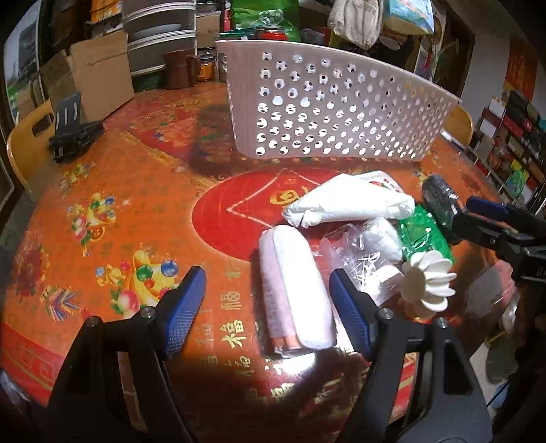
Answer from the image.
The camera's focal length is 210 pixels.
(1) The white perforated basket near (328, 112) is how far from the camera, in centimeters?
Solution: 16.4 cm
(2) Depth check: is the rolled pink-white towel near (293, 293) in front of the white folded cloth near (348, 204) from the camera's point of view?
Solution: yes
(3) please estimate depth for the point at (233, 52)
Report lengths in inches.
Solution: 4.6 in
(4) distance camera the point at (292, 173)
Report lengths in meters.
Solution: 0.209 m
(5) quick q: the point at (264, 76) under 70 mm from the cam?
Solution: no
